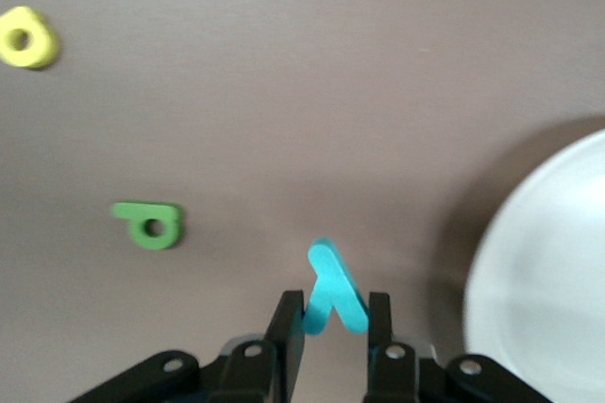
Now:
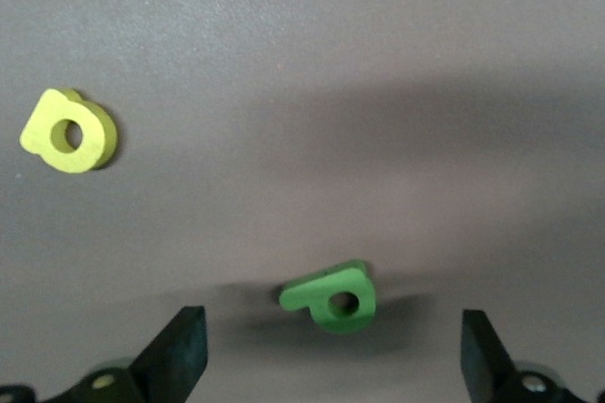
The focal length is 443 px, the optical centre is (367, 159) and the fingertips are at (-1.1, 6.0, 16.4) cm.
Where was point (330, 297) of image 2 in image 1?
[146, 219]
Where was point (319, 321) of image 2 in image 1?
[132, 231]
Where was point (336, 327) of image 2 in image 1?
[142, 240]
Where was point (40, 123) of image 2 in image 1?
[3, 25]
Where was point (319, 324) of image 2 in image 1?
[131, 234]
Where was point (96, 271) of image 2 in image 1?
out of view
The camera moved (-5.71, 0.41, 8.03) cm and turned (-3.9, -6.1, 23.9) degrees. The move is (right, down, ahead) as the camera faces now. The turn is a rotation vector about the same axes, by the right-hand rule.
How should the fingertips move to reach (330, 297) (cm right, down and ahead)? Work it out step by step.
In image 1: (146, 219)
Lens distortion: small
Corrected for the turn = (146, 219) rotated by (3.9, 6.1, -23.9) degrees = (237, 258)
Parallax in x = 237 - 330 = -93 px
Pixels from centre = 237 - 367 = -130 px
Depth = (focal length * move right - pixels from centre * move ahead) / parallax = (443 * (-5.71) - (-130) * 8.03) / (-93) = (-2529.53 - (-1043.9)) / (-93) = -1485.63 / (-93) = 16.0 cm
Right of the camera = (x - centre x) * depth / focal length = (330 - 367) * 16.0 / 443 = -1.3 cm
Down from the camera = (y - centre y) * depth / focal length = (297 - 159) * 16.0 / 443 = 5.0 cm
From the fingertips = (right, down, depth) - fingertips = (-1.3, 5.0, 16.0) - (-1.1, 6.0, 16.4) = (-0.2, -1.0, -0.4) cm
Would the fingertips close on that exact spot? yes
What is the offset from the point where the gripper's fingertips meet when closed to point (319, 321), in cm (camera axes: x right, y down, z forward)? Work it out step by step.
In image 1: (132, 231)
Lens distortion: small
Corrected for the turn = (132, 231) rotated by (3.9, 6.1, -23.9) degrees = (231, 273)
Parallax in x = 231 - 319 = -88 px
Pixels from centre = 231 - 367 = -136 px
Depth = (focal length * move right - pixels from centre * move ahead) / parallax = (443 * (-5.71) - (-136) * 8.03) / (-88) = (-2529.53 - (-1092.08)) / (-88) = -1437.45 / (-88) = 16.3 cm
Right of the camera = (x - centre x) * depth / focal length = (319 - 367) * 16.3 / 443 = -1.8 cm
Down from the camera = (y - centre y) * depth / focal length = (321 - 159) * 16.3 / 443 = 6.0 cm
From the fingertips = (right, down, depth) - fingertips = (-1.8, 6.0, 16.3) - (-1.1, 6.0, 16.4) = (-0.7, 0.0, -0.1) cm
Would the fingertips close on that exact spot? yes
